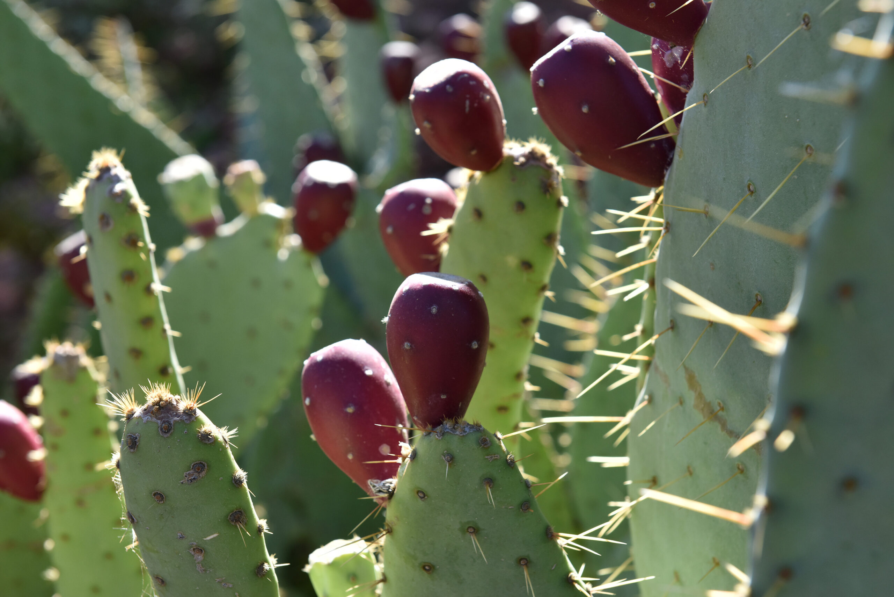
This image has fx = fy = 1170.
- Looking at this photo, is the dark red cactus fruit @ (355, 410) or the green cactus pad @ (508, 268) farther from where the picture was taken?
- The green cactus pad.
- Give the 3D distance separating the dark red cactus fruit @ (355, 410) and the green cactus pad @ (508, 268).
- 107 mm.
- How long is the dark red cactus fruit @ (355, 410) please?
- 59 mm.
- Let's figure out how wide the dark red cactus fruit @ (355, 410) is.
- 35 mm.
